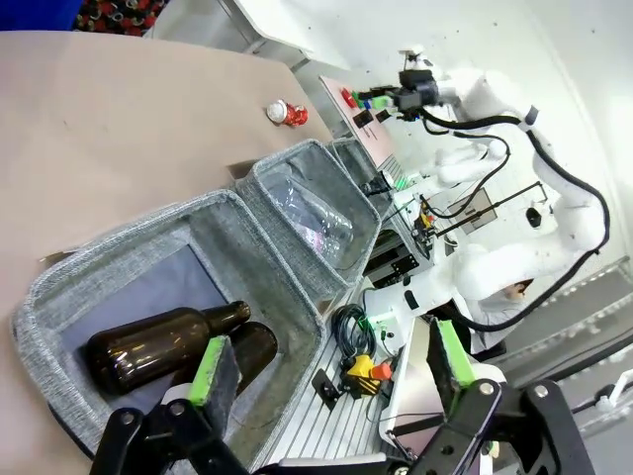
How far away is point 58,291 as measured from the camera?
0.249m

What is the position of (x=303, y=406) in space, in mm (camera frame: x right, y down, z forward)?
(-27, 324, 663)

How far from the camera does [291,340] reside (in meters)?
0.452

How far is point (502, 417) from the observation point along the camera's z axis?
0.088 m

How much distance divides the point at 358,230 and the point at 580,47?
3582 millimetres

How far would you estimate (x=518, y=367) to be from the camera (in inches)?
126.38

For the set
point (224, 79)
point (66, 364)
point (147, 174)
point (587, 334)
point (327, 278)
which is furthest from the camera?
point (587, 334)

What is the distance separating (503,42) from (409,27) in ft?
3.159

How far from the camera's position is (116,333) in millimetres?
253

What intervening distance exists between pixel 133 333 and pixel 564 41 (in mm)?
4001

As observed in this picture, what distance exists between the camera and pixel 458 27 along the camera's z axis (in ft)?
9.515

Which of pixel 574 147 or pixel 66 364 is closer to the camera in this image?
pixel 66 364

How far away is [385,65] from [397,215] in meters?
2.059

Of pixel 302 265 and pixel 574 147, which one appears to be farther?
pixel 574 147

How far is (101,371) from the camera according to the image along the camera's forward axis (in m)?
0.237

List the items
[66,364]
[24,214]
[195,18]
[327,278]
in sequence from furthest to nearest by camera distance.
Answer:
[195,18], [327,278], [24,214], [66,364]

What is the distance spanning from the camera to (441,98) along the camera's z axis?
2.412 feet

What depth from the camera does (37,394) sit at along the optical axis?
203 millimetres

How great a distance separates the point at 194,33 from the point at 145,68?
1.696 m

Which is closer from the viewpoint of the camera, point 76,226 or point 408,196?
point 76,226

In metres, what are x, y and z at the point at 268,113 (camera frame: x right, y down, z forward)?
(-0.110, -0.295, 0.776)

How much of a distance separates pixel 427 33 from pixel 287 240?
3.501 meters

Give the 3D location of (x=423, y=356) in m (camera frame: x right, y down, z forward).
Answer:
(0.358, 0.379, 1.122)
